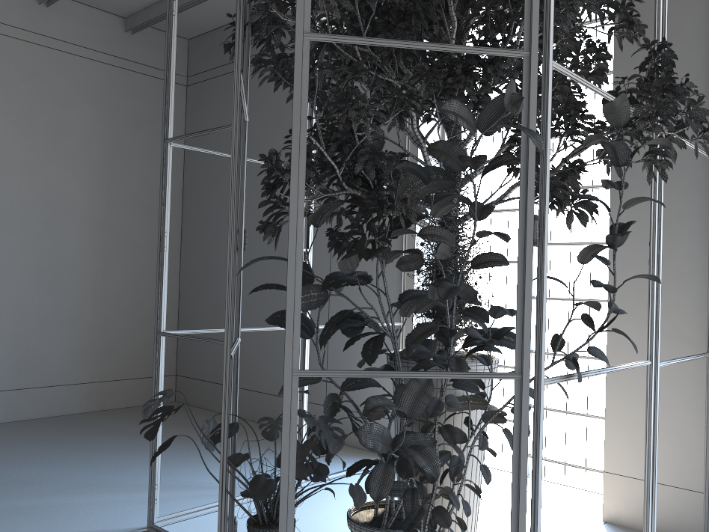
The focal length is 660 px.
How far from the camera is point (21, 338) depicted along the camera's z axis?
261 inches

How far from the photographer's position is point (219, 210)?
24.4 ft

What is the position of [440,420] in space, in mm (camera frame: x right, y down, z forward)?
(424, 757, 3245)

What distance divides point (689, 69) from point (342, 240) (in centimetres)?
247

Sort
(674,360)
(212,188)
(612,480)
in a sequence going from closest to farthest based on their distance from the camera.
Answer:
(674,360)
(612,480)
(212,188)

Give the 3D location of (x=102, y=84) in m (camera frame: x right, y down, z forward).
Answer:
(-2.72, -1.97, 7.23)

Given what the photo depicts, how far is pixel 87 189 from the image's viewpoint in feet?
23.3

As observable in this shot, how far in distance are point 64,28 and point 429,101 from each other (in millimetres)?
5336

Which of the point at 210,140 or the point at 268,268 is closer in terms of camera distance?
the point at 268,268

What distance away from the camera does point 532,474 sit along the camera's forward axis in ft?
7.40

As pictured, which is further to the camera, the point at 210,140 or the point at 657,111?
the point at 210,140

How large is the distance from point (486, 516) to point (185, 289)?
4798 mm

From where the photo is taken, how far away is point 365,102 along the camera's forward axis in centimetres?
258

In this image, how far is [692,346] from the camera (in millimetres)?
3869

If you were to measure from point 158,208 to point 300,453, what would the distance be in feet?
18.7

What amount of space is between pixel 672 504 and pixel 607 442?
495 millimetres

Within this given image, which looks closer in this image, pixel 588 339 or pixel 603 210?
pixel 588 339

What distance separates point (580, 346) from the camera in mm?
2512

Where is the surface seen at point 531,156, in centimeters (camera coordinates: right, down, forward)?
(60, -37, 225)

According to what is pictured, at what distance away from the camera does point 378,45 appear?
7.23ft

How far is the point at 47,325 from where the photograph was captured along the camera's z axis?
6806mm

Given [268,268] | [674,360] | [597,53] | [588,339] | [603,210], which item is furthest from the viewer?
[268,268]

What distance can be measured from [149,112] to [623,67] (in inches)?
210
